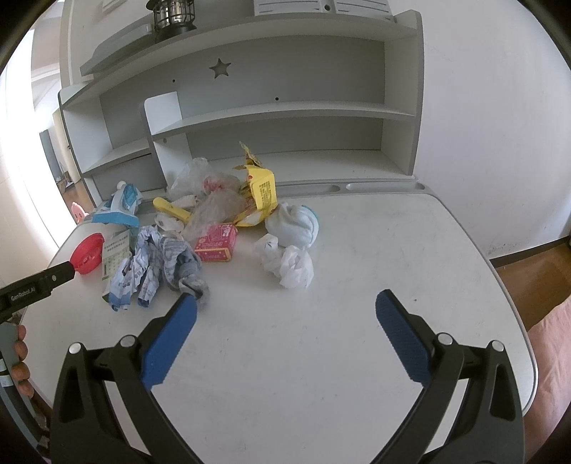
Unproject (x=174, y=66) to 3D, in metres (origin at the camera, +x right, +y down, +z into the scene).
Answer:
(-0.235, -0.357, 0.314)

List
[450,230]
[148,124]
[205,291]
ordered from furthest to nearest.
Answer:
[148,124], [450,230], [205,291]

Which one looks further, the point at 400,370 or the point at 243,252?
the point at 243,252

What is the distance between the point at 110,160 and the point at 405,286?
535mm

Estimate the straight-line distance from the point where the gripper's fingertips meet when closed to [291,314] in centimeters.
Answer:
5.2

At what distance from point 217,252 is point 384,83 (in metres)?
0.457

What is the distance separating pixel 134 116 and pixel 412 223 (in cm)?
60.1

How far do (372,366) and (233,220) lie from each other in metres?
0.206

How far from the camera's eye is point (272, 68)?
1.108 feet

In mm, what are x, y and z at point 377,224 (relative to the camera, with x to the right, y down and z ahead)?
(112, -13, 248)

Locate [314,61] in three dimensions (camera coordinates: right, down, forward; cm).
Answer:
(5.9, -34.3, 32.7)

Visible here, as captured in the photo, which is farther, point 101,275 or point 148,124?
point 148,124

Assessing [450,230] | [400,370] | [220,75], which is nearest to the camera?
[400,370]

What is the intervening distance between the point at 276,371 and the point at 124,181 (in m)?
0.461

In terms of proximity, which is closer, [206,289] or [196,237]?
[206,289]

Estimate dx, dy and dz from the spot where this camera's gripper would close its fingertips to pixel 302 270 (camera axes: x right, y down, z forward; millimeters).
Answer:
(14, -6, 58)

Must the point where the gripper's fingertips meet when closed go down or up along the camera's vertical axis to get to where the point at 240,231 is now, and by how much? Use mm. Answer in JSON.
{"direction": "up", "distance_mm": 41}

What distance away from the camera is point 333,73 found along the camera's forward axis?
13.43 inches

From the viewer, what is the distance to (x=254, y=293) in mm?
189

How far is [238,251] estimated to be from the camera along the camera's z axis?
0.757 ft

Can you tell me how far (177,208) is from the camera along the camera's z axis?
0.864 feet

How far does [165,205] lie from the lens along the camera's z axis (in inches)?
10.23

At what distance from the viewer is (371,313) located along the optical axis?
16.5 centimetres

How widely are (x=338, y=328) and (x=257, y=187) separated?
13.9 centimetres

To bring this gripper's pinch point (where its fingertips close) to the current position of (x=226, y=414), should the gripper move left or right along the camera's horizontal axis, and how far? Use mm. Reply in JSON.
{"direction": "left", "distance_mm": 42}

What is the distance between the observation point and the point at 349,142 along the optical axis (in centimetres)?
43.8

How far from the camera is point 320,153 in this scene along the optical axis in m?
0.437
